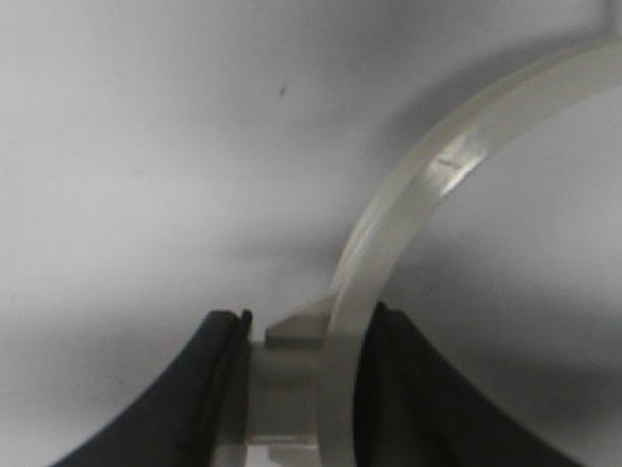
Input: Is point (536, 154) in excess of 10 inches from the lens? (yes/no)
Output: No.
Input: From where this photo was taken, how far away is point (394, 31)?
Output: I'd say 5.2 inches.
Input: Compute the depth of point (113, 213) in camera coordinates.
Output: It's about 5.5 inches away.
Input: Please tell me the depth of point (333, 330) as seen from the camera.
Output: Its depth is about 4.5 inches.
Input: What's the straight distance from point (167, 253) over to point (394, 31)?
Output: roughly 2.6 inches
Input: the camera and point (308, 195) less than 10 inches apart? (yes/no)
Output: Yes.
